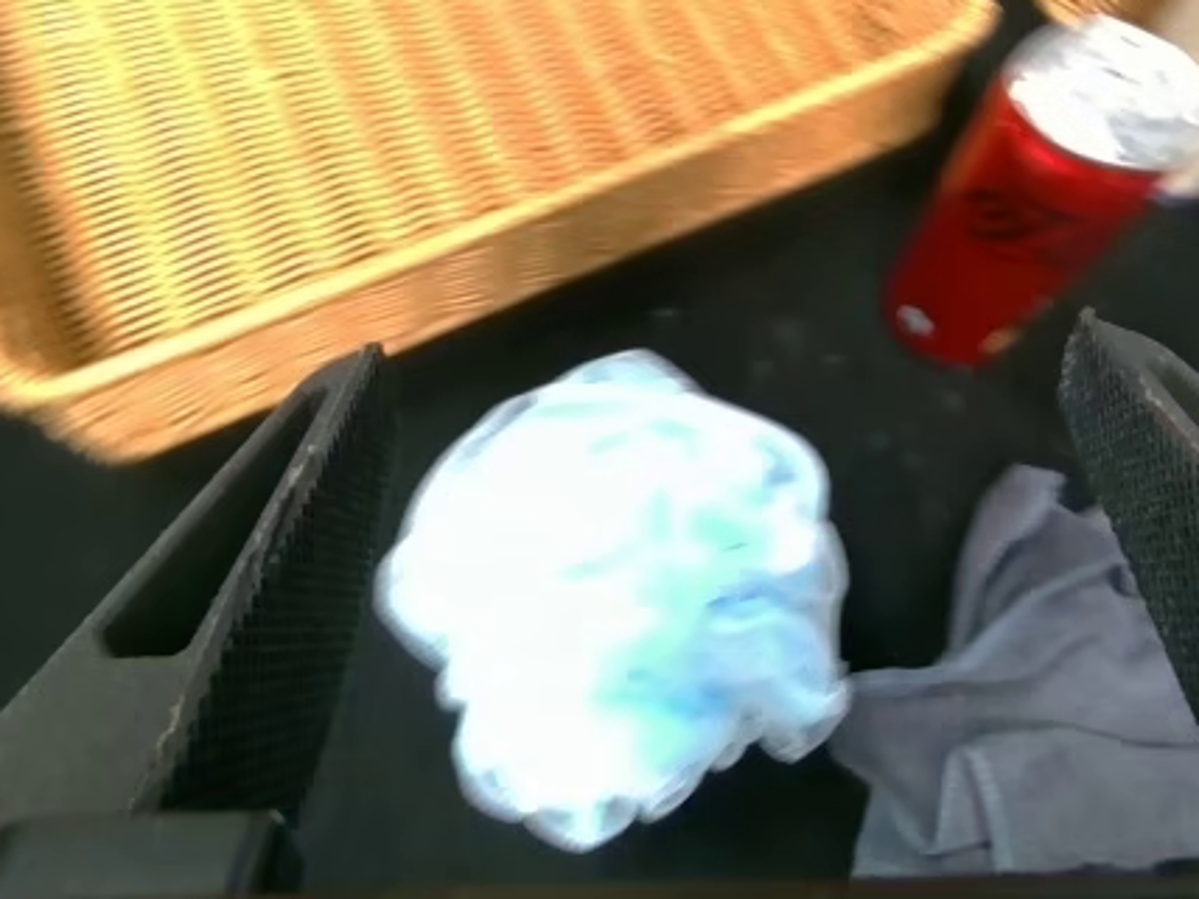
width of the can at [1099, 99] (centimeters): 5.5
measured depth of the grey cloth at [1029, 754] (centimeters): 30.1
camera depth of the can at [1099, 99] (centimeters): 25.4
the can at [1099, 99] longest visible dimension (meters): 0.143
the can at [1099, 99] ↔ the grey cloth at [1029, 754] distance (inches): 8.2
